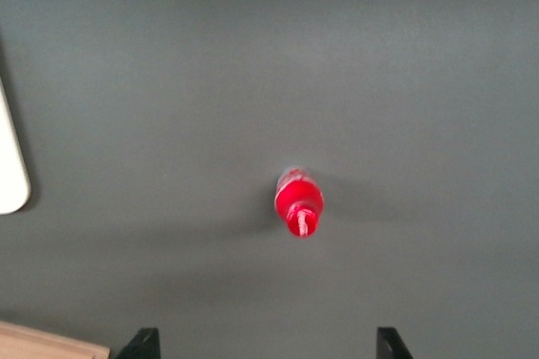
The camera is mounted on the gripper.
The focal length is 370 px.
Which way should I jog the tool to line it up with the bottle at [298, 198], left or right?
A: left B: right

B

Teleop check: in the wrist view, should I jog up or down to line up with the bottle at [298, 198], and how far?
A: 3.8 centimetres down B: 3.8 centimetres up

B

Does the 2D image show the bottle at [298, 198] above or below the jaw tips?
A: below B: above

B

